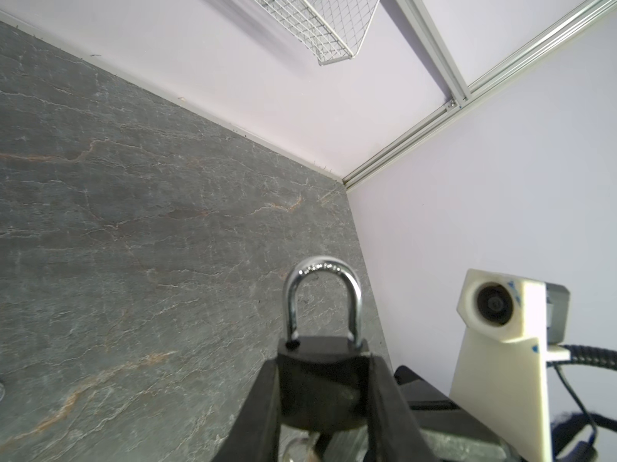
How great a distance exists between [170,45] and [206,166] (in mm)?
191

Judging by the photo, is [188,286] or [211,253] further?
[211,253]

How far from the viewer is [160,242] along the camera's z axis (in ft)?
1.24

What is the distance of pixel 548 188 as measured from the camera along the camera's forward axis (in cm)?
52.2

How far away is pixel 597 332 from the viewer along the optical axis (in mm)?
448

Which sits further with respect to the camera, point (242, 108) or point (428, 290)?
point (428, 290)

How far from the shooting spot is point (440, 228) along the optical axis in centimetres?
65.6

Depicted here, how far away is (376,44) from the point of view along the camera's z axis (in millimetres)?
506

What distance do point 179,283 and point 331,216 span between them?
0.43 m

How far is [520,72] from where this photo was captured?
22.97 inches

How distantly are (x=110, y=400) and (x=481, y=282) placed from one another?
36.0cm

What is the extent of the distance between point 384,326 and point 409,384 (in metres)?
0.59

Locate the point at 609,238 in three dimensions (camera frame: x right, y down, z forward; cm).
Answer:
(55.1, 1.3, 45.4)

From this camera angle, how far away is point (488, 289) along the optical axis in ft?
0.46

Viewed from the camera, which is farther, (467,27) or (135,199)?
(467,27)

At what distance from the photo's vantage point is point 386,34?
0.49 m

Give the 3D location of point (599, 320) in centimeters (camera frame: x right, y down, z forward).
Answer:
(52.4, 15.0, 44.8)
